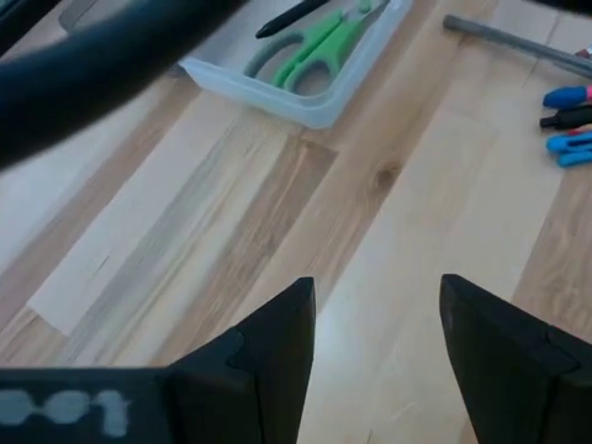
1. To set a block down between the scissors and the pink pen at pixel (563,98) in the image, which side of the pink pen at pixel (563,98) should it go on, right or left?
left
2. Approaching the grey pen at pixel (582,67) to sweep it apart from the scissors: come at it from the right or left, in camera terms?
left
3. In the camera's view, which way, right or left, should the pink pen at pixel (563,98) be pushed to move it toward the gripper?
left
